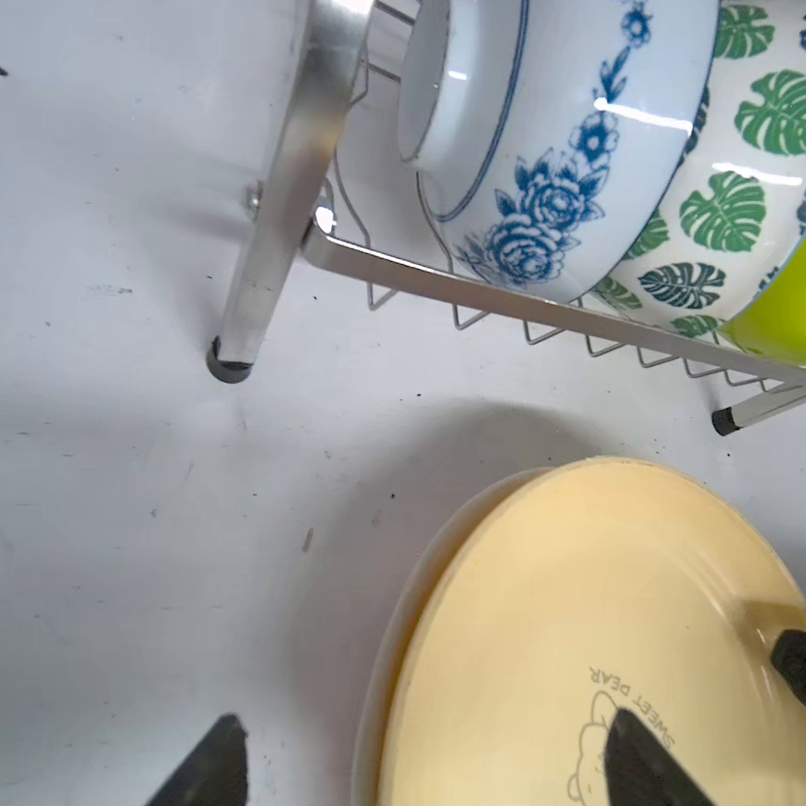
(1) Pushing it toward the image centre, which direction does the blue-white bowl at 558,124 go: left or right?
Options: left | right
Solution: left
(2) A card covers exactly one half of the image, right or left. Which half must it be if the part of the green-leaf bowl at 764,167 is hidden?
Options: left | right
Solution: right
